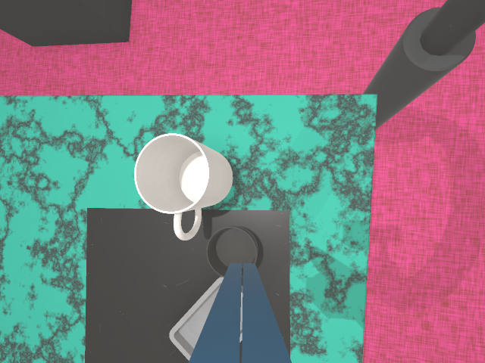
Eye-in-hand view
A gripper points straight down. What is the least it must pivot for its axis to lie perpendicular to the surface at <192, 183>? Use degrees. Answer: 0
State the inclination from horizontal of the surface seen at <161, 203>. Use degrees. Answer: 90
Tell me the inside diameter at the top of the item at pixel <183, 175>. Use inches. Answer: 3.7
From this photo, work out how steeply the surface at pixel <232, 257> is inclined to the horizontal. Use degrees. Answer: 0
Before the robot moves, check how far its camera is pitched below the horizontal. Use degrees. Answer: 78
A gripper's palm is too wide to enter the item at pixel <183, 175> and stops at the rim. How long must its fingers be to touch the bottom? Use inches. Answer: 4.9
